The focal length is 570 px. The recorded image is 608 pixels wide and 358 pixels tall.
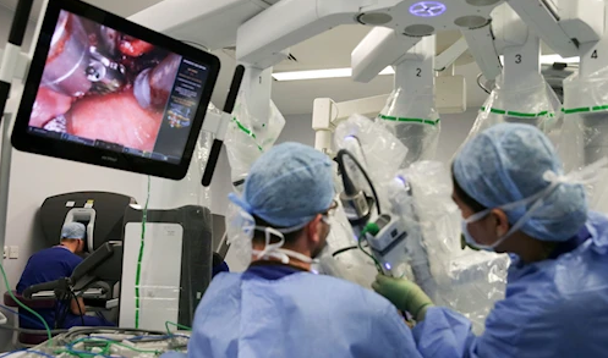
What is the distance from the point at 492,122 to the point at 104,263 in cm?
137

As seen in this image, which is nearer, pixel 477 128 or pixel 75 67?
pixel 75 67

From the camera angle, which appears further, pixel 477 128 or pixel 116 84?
pixel 477 128

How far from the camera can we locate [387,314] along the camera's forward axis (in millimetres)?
1244

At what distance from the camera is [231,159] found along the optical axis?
1.83 m

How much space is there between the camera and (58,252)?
366 cm

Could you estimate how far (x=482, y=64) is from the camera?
1.99 m

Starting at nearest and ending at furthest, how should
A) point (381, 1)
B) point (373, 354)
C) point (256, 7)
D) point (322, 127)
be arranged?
1. point (373, 354)
2. point (381, 1)
3. point (256, 7)
4. point (322, 127)

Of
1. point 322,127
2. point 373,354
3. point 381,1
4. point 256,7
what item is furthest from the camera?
point 322,127

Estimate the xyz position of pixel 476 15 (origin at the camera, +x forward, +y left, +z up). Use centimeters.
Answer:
(144, -43, 41)

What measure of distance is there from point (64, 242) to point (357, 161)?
3526mm

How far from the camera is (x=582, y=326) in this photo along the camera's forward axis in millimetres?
1122

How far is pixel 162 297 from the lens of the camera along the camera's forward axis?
1.86 meters

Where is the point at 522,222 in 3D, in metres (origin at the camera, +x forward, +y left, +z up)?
(1.23, -0.46, -0.09)

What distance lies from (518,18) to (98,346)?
1.54 metres

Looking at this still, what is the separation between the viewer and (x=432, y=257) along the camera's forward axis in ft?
4.99

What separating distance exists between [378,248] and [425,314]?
0.19 m

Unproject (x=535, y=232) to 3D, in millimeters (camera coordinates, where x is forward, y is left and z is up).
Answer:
(1238, -492, -114)

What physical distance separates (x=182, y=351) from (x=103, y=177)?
4.26 metres

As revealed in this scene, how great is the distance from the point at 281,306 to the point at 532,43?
1105 mm

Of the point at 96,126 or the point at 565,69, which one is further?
the point at 565,69

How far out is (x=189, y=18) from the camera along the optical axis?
186 centimetres

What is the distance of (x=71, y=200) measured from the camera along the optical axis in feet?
15.2
